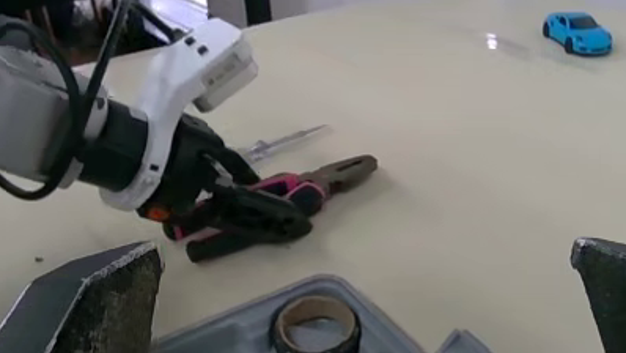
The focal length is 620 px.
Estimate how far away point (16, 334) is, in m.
0.065
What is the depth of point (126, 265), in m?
0.087
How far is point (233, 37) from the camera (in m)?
0.324
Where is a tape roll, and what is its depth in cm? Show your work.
Location: (305, 309)
Edge pixels: (272, 321), (358, 341)
Apparent size = √((358 − 272)² + (341 − 321)²) = 88 px
Actual size ≈ 4.3 cm
Distance from the camera = focal length × actual size ÷ apparent size = 620 × 4.3 ÷ 88 = 30.3 cm
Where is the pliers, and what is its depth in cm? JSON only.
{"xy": [305, 193], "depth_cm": 38.8}
